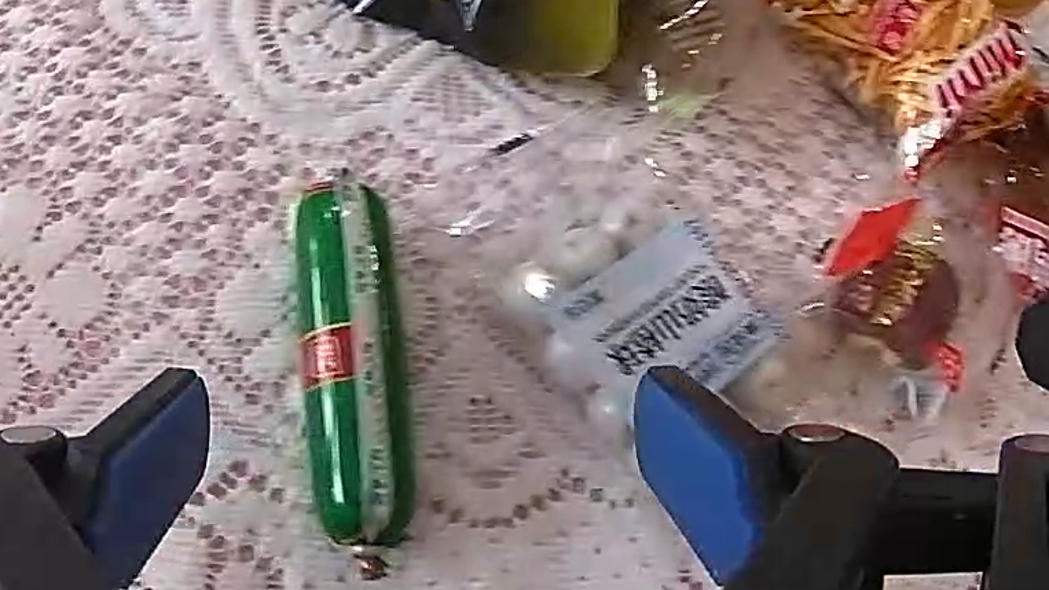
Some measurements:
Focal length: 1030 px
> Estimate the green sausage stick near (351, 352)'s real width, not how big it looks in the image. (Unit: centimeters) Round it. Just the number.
2
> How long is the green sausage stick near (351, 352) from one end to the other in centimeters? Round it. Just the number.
9
